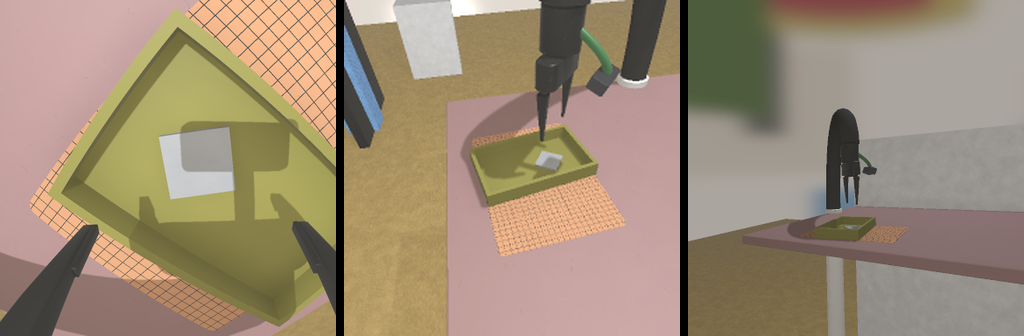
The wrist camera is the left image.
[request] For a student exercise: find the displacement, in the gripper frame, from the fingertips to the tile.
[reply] Right: 3 mm; up: 0 mm; forward: 83 mm
